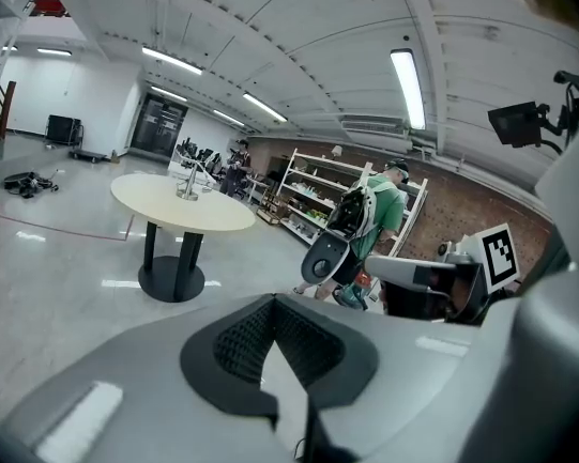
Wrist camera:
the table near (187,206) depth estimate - 0.800 m
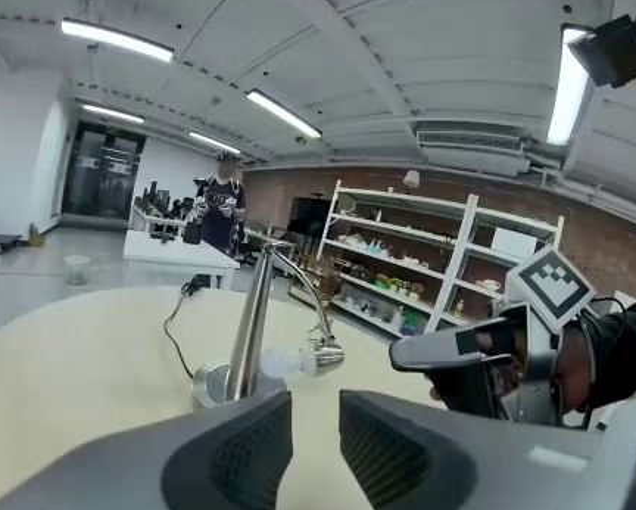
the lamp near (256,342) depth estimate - 0.278 m
